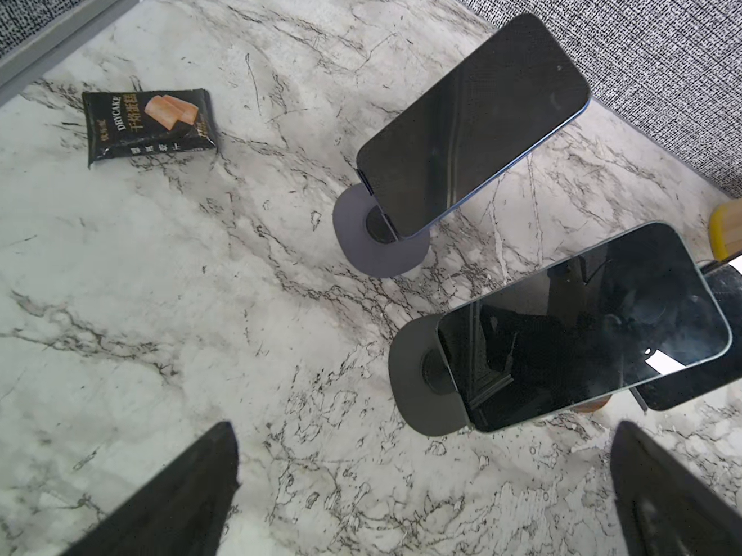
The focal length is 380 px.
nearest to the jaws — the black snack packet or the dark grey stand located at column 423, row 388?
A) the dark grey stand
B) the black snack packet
A) the dark grey stand
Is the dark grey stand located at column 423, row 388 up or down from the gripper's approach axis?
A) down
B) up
A) down
